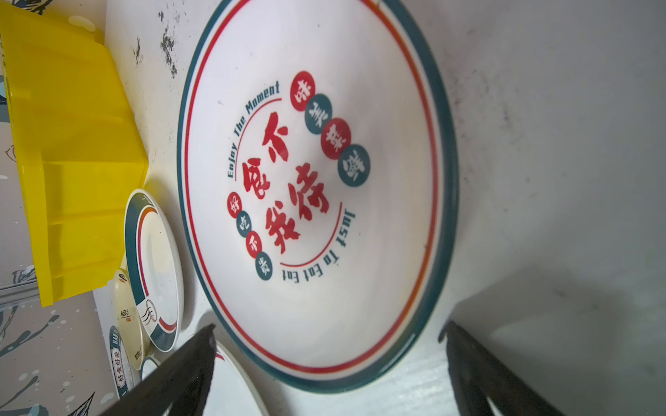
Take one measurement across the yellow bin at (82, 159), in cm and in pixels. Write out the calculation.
Physical size ≈ 41.0 cm
Edges: (59, 22), (102, 285)
Size in pixels = √((102 - 59)² + (285 - 22)²) = 266 px
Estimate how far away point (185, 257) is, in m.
0.253
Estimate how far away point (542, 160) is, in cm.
7.4
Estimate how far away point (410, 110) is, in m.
0.095
